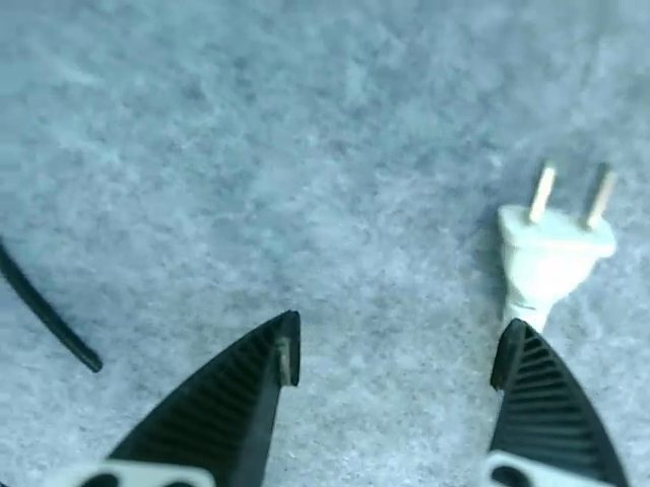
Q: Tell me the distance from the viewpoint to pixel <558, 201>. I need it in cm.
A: 10.8cm
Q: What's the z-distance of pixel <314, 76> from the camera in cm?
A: 9.4cm
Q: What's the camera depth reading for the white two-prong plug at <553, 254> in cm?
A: 11.0cm
